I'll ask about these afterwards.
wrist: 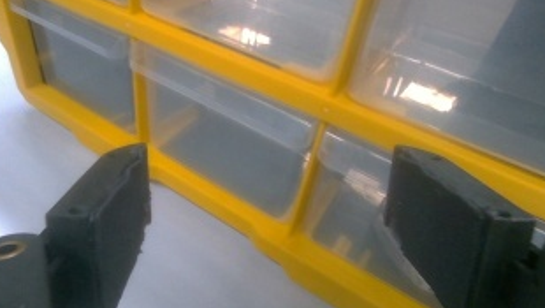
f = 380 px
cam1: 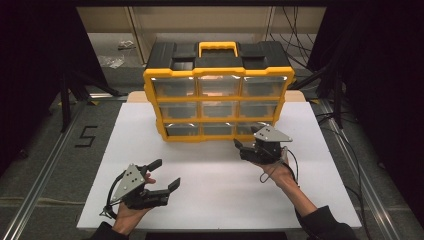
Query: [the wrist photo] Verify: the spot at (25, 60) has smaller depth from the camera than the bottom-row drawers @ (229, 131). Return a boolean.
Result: false
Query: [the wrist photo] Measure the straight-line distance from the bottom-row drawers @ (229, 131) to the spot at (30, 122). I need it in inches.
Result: 7.5
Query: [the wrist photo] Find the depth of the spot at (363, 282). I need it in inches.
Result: 8.4
